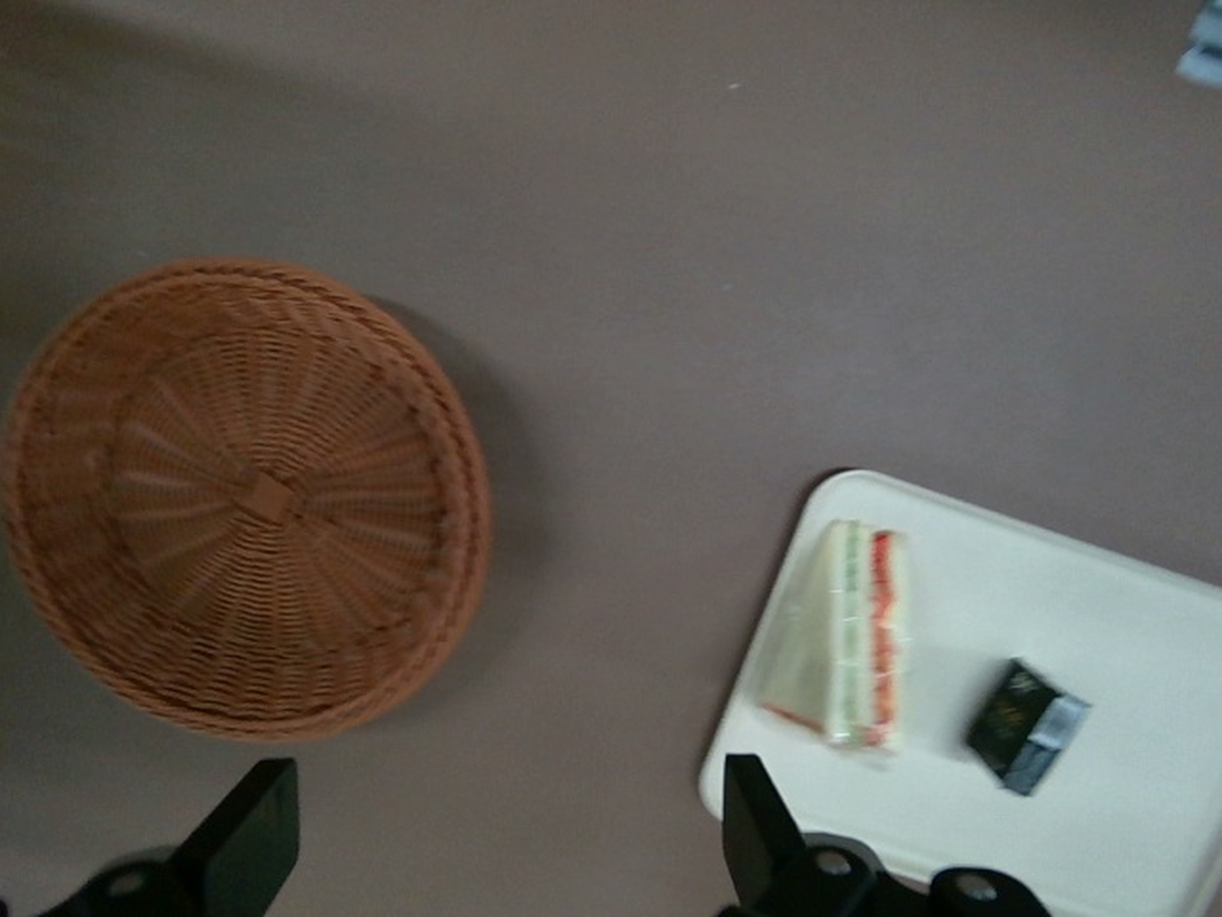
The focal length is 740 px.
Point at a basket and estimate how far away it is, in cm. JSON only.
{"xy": [249, 520], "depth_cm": 48.1}
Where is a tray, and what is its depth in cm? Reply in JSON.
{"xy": [1117, 835], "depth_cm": 52.1}
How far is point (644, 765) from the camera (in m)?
0.512
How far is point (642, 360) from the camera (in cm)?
47.7
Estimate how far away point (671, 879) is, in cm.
52.3
